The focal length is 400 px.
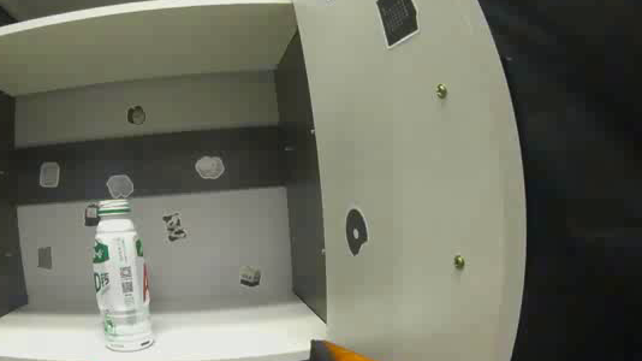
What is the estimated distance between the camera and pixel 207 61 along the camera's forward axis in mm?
588

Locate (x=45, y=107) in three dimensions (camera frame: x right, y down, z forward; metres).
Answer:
(-0.497, -0.165, 0.567)

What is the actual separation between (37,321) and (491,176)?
630 mm

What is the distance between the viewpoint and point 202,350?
0.411 meters

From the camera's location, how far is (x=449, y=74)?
0.634 ft

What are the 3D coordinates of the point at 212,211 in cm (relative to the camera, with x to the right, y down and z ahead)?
(-19.2, 6.2, 66.3)

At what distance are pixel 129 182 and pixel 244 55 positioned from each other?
1.058 ft

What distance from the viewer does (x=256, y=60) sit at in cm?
61.8

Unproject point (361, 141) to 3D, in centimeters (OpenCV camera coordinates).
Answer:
(3.4, -3.6, 31.8)

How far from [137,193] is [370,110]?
49.5 centimetres

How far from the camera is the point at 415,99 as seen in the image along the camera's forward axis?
23.0 cm

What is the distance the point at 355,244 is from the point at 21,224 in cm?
60.5

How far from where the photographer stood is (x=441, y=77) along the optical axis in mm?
200

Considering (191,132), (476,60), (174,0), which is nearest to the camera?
(476,60)

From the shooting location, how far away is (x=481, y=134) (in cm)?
17.5

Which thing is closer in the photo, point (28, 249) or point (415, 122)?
point (415, 122)

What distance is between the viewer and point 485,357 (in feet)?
0.540

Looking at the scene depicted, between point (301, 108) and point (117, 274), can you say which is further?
point (301, 108)

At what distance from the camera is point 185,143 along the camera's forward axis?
0.653 metres

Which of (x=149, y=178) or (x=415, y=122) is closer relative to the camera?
(x=415, y=122)

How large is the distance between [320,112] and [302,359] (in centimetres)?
32.3

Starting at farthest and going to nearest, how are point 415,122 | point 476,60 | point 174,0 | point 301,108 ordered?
point 301,108, point 174,0, point 415,122, point 476,60

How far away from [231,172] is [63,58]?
36.6cm
